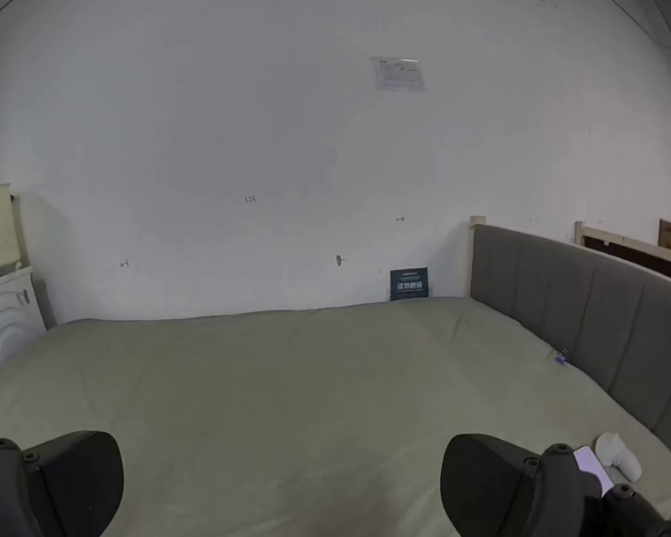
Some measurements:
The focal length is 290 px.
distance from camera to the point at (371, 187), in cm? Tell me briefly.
Measured from the camera, the point at (371, 187) is 114.5 centimeters away.

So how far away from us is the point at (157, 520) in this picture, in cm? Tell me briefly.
The point at (157, 520) is at a depth of 25.0 centimeters.

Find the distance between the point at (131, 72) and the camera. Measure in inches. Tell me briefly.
The z-distance from the camera to the point at (131, 72) is 34.1 inches.

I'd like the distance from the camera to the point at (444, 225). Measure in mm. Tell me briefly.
From where the picture was taken, the point at (444, 225) is about 1214 millimeters away.

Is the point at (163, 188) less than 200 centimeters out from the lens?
yes

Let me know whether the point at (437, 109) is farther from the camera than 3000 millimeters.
no

